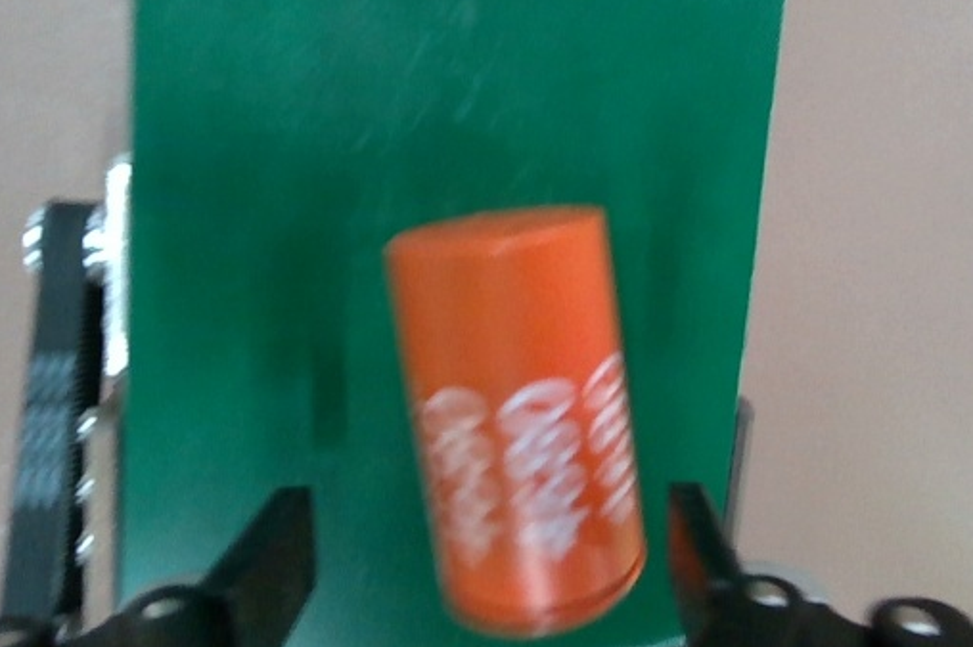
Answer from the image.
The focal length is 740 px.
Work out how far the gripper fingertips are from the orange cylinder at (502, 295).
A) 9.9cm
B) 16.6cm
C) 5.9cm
C) 5.9cm
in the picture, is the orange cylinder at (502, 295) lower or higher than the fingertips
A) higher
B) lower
A) higher
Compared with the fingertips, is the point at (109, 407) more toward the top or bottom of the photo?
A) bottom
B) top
B) top
